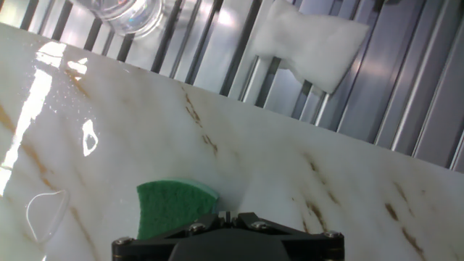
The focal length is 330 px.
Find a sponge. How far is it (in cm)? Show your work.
Location: (177, 199)
Endpoints: (140, 213), (208, 187)
Apparent span = √((208 - 140)² + (213 - 187)²) = 73 px
Actual span ≈ 7.0 cm
Distance from the camera = focal length × actual span / apparent span = 330 × 7.0 / 73 = 31.6 cm
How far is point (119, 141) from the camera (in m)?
0.355
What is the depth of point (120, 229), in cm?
35.1
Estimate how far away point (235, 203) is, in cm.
34.3
